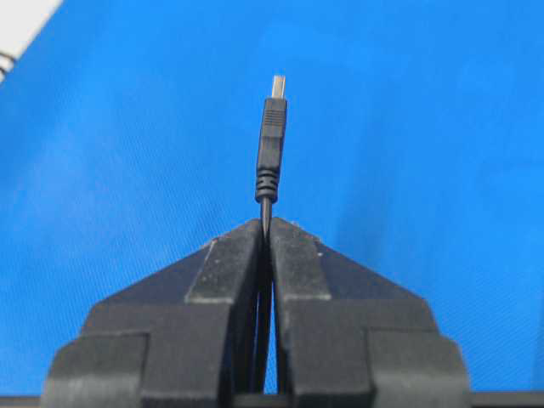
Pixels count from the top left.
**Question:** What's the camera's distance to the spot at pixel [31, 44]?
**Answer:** 27.6 centimetres.

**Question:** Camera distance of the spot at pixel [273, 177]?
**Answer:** 14.4 centimetres.

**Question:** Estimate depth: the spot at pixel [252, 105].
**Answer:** 26.0 centimetres.

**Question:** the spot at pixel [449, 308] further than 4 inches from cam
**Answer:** Yes.

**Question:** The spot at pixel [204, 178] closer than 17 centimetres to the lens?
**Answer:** No.

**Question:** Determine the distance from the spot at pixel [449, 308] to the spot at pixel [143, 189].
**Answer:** 13.5 centimetres.

